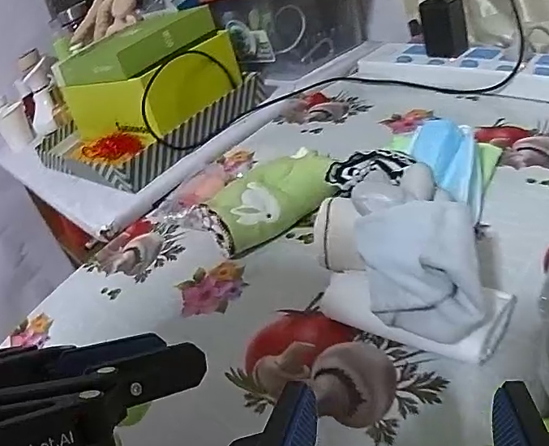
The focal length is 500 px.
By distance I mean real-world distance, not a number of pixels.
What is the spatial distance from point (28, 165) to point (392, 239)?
773 millimetres

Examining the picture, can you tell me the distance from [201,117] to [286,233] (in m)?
0.253

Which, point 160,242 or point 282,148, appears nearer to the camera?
point 160,242

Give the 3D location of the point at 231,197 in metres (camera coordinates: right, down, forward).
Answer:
(-0.033, -0.019, 0.378)

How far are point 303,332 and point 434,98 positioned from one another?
1.060 feet

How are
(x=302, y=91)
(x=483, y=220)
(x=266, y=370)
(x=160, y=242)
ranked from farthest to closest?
1. (x=302, y=91)
2. (x=160, y=242)
3. (x=483, y=220)
4. (x=266, y=370)

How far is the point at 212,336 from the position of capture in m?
0.317

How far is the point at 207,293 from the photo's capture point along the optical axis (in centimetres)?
35.3

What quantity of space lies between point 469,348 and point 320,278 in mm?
120

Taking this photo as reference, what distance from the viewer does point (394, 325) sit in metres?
0.247

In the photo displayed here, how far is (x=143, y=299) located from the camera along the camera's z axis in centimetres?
37.4

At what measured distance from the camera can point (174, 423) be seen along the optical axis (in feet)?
0.886

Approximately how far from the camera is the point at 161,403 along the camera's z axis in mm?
285

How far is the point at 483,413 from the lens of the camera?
0.687ft

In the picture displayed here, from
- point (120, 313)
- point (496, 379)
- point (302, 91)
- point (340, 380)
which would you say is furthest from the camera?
point (302, 91)

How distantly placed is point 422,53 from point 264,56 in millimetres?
226

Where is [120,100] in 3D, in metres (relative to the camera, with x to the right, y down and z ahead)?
(-0.198, -0.153, 0.594)

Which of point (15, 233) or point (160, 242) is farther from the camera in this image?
point (15, 233)

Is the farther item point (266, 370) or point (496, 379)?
point (266, 370)

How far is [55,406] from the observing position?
13.1cm

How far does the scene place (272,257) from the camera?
362 millimetres

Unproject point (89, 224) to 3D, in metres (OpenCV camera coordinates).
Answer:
(-0.205, -0.002, 0.523)

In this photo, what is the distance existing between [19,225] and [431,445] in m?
1.137
